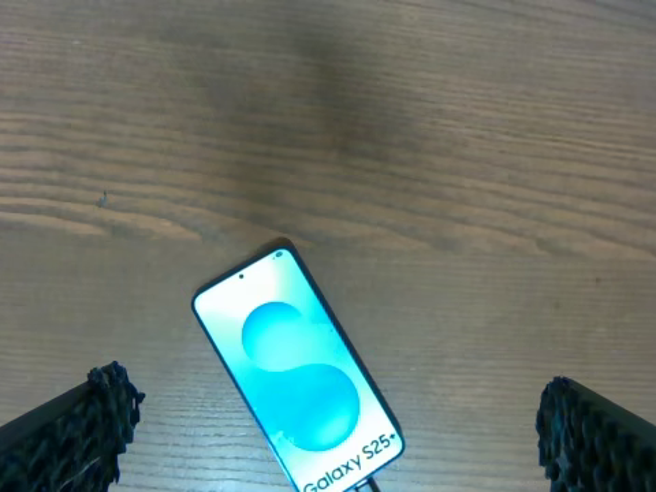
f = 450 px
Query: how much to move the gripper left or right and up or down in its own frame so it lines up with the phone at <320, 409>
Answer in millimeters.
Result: left 10 millimeters, down 146 millimeters
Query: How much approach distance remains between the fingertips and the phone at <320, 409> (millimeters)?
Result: 138 millimeters
